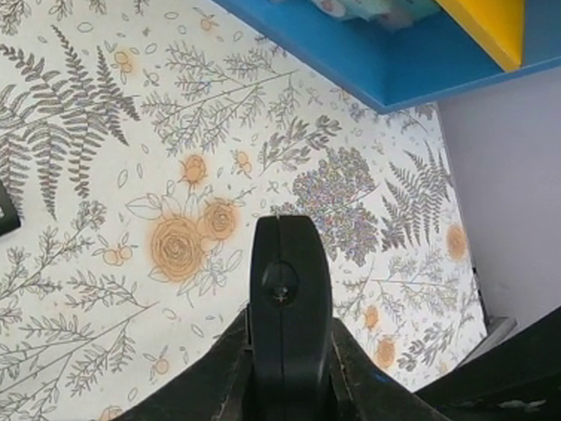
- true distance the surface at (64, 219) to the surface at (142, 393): 0.115 meters
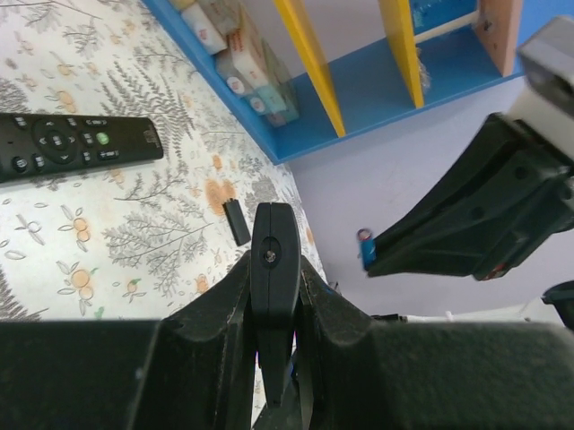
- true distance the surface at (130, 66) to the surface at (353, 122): 0.395 meters
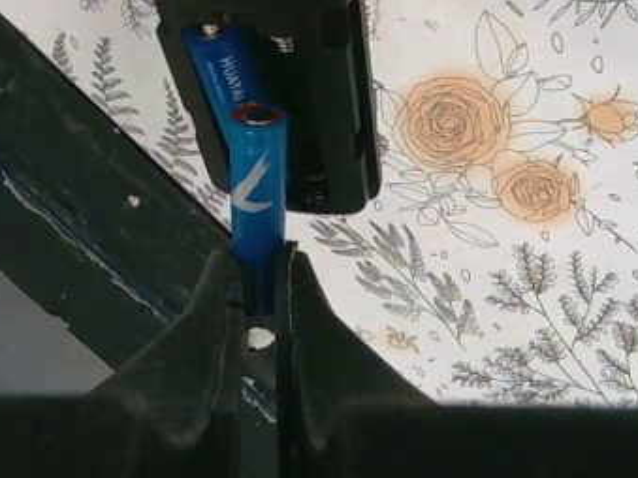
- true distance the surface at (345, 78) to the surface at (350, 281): 0.211 meters
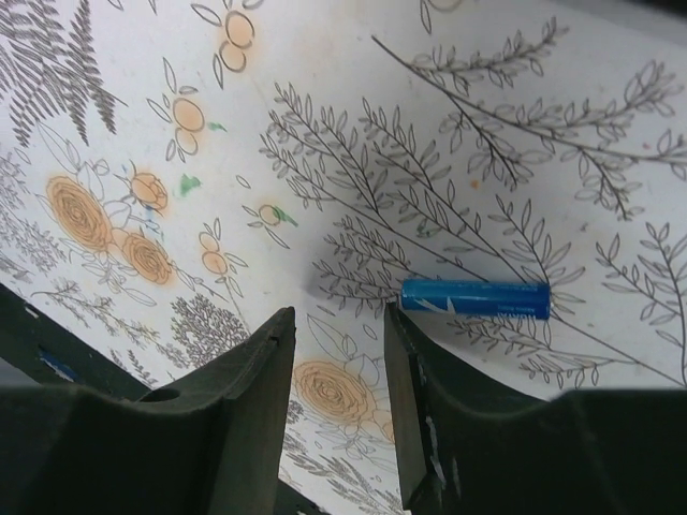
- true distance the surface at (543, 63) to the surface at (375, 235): 0.066 meters
